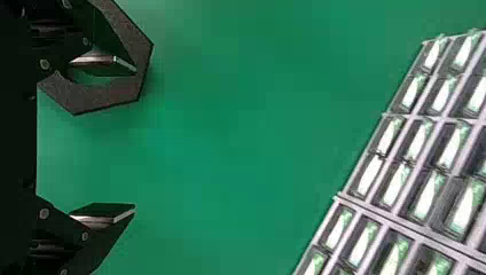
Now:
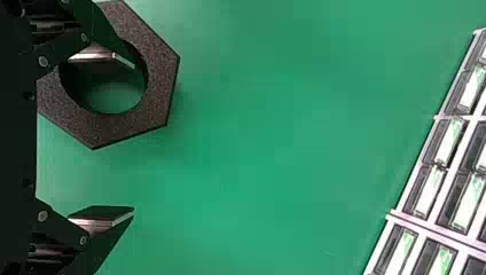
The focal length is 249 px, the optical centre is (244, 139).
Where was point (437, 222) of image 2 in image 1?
[371, 202]
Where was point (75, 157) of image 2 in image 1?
[53, 125]
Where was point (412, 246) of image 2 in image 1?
[349, 221]
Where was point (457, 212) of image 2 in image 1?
[387, 193]
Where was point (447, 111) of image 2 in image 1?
[392, 110]
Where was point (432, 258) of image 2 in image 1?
[362, 229]
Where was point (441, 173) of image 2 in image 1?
[380, 162]
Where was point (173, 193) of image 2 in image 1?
[144, 164]
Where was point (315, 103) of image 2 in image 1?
[279, 93]
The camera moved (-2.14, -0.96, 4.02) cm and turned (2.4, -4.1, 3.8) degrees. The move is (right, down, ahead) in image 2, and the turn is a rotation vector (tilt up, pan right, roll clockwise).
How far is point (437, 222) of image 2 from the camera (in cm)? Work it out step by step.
Same point in image 1: (371, 202)
Lens distortion: small
Without the rotation = (371, 202) rotated by (-2.4, 4.1, -3.8) degrees = (400, 206)
Parallax in x = 400 − 437 = -37 px
Pixels from centre = 400 − 244 = 156 px
Depth = (focal length × move right − pixels from centre × move ahead) ÷ parallax = (249 × (-2.14) − 156 × 4.02) ÷ (-37) = (-532.86 − 627.12) ÷ (-37) = -1159.98 ÷ (-37) = 31.4 cm
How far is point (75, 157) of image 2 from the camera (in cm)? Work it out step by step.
Same point in image 1: (53, 125)
Lens distortion: small
Without the rotation = (53, 125) rotated by (-2.4, 4.1, -3.8) degrees = (80, 147)
Parallax in y = 147 − 157 = -10 px
Pixels from centre = 147 − 139 = 8 px
Depth = (focal length × move down − pixels from centre × move ahead) ÷ parallax = (249 × (-0.96) − 8 × 4.02) ÷ (-10) = (-239.04 − 32.16) ÷ (-10) = -271.2 ÷ (-10) = 27.1 cm
